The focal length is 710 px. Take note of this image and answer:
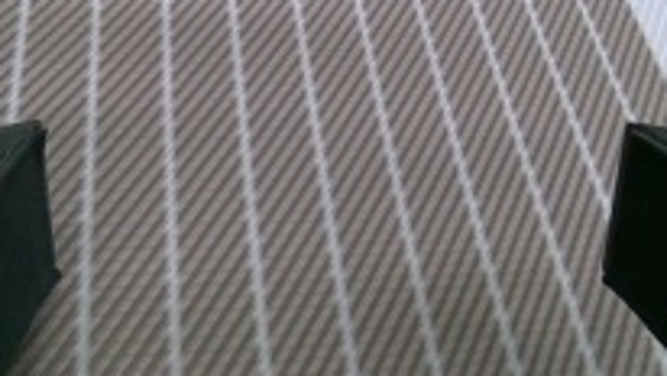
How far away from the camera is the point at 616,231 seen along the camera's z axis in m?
0.10

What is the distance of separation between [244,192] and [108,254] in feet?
0.08

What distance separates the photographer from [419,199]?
124 mm

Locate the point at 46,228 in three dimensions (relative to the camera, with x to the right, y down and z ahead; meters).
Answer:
(-0.036, 0.005, 0.085)

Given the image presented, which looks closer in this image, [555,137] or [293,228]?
[293,228]

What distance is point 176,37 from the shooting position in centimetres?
12.7

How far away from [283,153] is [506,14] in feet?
0.20

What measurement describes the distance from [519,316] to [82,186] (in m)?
0.07

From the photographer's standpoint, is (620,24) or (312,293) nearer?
(312,293)

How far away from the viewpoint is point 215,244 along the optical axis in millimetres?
111

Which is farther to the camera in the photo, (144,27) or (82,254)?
(144,27)

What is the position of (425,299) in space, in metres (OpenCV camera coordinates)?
(0.014, 0.017, 0.115)

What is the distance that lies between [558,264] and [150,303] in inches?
2.67

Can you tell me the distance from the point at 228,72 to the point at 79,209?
0.04 metres

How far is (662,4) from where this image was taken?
0.532ft

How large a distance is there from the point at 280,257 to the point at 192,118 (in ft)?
0.10

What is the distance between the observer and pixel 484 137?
133 millimetres

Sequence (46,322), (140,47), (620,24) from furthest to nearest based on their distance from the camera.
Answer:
(620,24)
(140,47)
(46,322)

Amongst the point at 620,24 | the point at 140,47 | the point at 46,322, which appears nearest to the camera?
the point at 46,322

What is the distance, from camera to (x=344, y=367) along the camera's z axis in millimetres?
107

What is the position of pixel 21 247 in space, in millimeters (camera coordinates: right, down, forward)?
(-36, 7, 79)

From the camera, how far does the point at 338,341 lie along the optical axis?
10.9 cm

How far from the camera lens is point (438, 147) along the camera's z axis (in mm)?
130
